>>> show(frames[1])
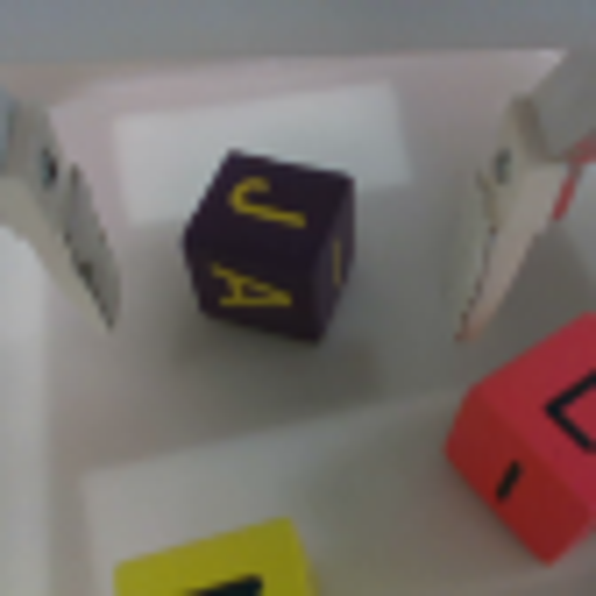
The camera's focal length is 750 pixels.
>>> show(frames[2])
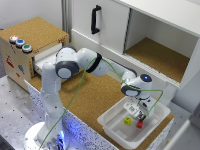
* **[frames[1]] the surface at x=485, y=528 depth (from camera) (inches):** 7.0
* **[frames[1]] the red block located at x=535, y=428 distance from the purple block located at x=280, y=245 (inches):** 2.8
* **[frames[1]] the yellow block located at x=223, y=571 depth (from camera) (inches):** 5.7
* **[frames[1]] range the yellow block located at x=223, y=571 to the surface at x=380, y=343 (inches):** 3.2
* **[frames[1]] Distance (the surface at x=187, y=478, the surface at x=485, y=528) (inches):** 2.9
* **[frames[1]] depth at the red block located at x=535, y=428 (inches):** 6.1
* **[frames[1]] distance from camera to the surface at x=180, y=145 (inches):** 9.8
